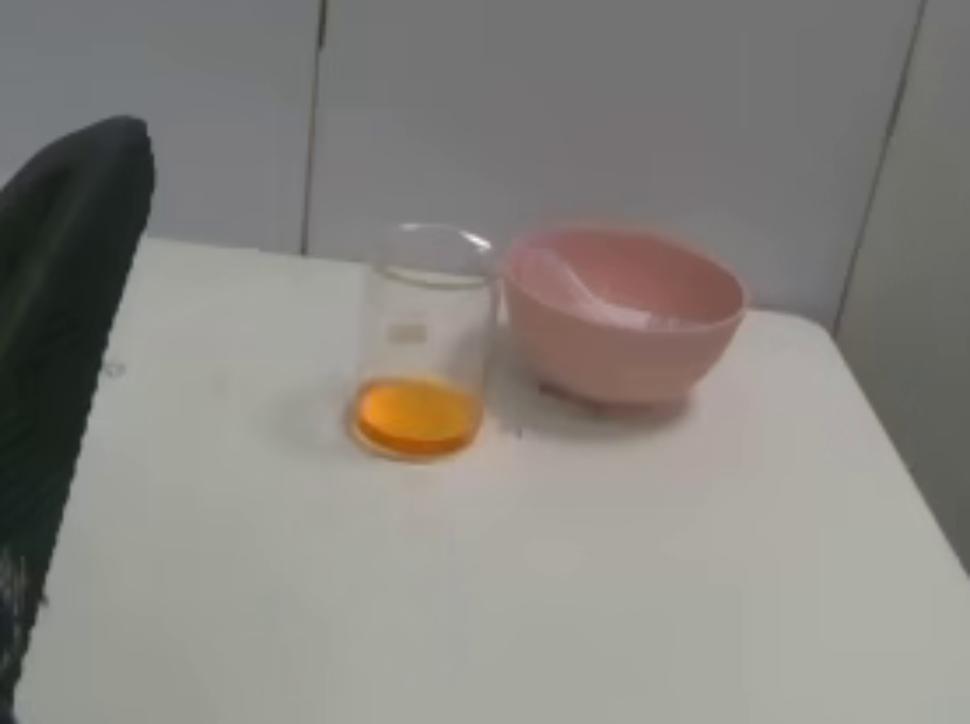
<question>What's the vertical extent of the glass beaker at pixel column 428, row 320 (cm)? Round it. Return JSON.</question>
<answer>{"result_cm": 9}</answer>
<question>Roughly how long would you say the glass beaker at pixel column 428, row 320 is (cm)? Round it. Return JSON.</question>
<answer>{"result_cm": 14}</answer>
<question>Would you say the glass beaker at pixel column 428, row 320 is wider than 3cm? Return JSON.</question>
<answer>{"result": true}</answer>
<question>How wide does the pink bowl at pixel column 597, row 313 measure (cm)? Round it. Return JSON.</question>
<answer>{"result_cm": 15}</answer>
